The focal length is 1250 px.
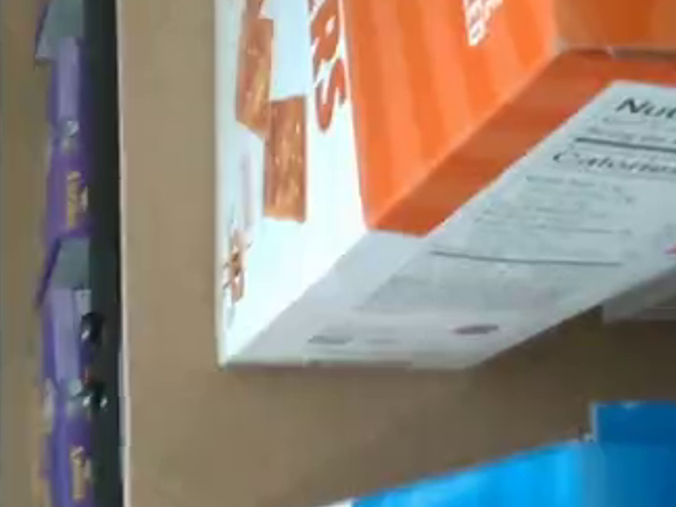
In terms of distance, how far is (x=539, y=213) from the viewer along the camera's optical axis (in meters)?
0.212

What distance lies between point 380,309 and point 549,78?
126 mm

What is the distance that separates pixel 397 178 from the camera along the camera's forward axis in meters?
0.208

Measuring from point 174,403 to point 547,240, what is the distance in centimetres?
14.2

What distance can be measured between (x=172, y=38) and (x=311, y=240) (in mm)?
131

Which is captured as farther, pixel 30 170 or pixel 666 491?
pixel 30 170

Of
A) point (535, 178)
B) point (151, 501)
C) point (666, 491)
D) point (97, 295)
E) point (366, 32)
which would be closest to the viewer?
point (666, 491)

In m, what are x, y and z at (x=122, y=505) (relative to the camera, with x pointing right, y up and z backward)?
(-0.056, -0.066, -0.343)

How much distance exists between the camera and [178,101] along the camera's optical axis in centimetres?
36.2

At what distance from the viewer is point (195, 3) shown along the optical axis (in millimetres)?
371

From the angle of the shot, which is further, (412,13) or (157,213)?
(157,213)

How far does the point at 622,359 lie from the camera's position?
14.68 inches

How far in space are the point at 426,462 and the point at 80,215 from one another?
0.503 meters

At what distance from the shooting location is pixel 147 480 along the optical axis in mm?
332

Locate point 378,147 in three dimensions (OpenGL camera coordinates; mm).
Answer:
(7, 18, -216)

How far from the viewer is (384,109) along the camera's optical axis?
21.3cm

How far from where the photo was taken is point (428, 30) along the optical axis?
0.193 metres

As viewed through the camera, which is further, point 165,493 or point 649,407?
point 165,493

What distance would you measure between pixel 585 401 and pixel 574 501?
23.7cm

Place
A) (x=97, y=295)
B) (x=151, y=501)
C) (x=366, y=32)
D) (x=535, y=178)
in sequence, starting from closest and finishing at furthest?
(x=535, y=178) < (x=366, y=32) < (x=151, y=501) < (x=97, y=295)

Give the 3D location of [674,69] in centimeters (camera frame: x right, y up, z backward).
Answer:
(4.3, 2.4, -15.7)

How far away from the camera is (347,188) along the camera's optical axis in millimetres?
233

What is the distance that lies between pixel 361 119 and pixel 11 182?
836 millimetres
